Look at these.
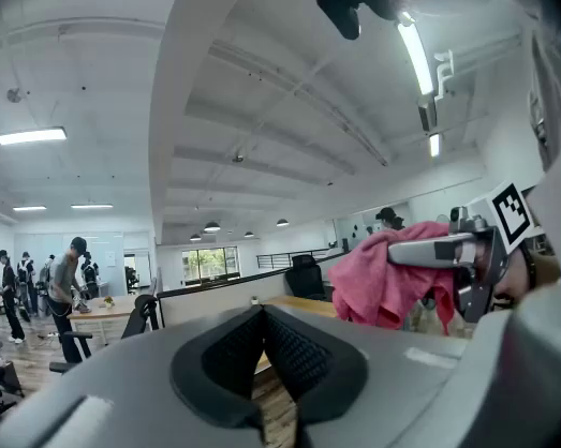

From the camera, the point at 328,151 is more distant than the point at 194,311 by 3.17 metres.
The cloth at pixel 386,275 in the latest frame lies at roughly 0.16 metres from the camera.
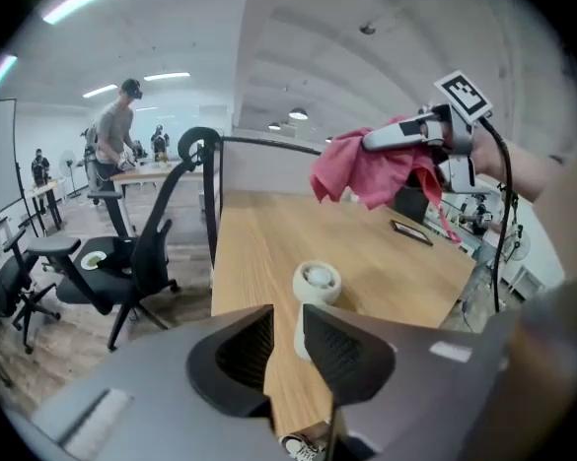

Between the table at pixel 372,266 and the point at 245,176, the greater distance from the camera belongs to the point at 245,176.
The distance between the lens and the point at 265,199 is 0.65 metres.
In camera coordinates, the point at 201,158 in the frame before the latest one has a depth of 3.38 metres.
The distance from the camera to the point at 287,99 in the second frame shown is 4.45 metres.
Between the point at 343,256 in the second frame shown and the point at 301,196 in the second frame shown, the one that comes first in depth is the point at 343,256 in the second frame shown.
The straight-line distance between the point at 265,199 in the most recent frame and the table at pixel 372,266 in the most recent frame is 0.50 metres.
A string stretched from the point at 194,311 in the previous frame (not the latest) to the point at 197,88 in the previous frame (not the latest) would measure 2.88 metres.
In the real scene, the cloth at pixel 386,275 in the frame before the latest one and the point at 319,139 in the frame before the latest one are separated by 4.22 metres, point to point.
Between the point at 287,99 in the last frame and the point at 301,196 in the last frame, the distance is 5.90 metres.
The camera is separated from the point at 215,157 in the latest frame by 0.72 metres.
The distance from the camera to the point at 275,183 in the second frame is 0.78 metres.
